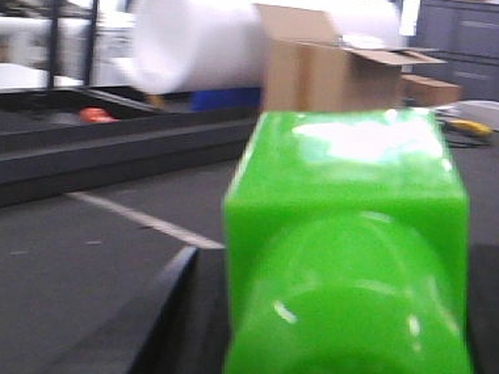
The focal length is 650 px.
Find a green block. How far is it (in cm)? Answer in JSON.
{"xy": [347, 277], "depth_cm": 8.8}
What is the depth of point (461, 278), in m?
0.100
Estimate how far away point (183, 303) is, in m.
0.113
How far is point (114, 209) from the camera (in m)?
1.106
